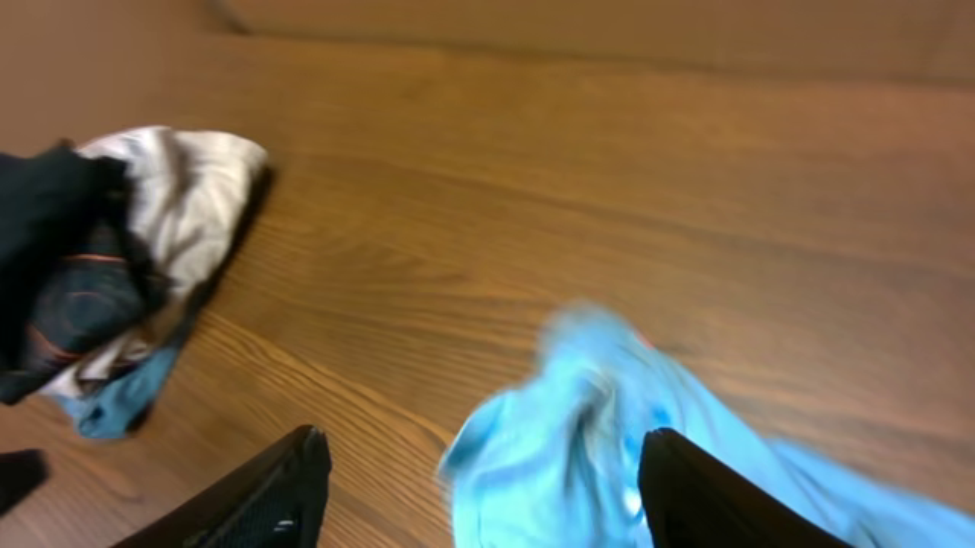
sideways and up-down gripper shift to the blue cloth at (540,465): Right 3.5 cm / down 17.0 cm.
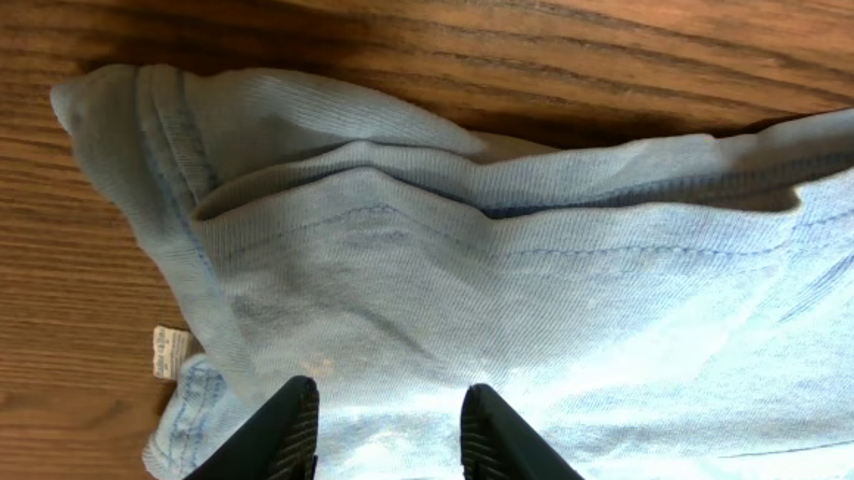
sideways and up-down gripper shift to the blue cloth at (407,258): Right 0.4 cm / up 1.4 cm.
